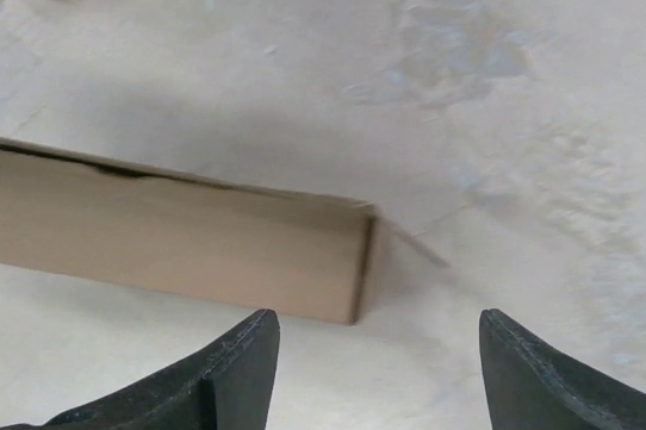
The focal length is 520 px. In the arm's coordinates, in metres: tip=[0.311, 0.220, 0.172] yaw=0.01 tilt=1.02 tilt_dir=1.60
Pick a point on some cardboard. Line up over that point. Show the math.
Cardboard: at (76, 215)
Going straight down, the gripper lands at: (390, 324)
Error right in the image ~ -0.132 m
Error up in the image ~ 0.046 m
Image right, in the arm's axes = (cos(yaw), sin(yaw)) = (cos(0.01), sin(0.01)) = (1.000, 0.010)
Image up, in the arm's axes = (-sin(yaw), cos(yaw)) = (-0.010, 1.000)
Move = error right * image right + error up * image up = -0.132 * (1.000, 0.010) + 0.046 * (-0.010, 1.000) = (-0.132, 0.045) m
Goal = tip + move = (0.311, 0.220) + (-0.132, 0.045) = (0.179, 0.265) m
Length of the move = sqrt((-0.132)**2 + 0.045**2) = 0.139 m
Lined up already (within 0.02 m)? 0.139 >= 0.02, so no
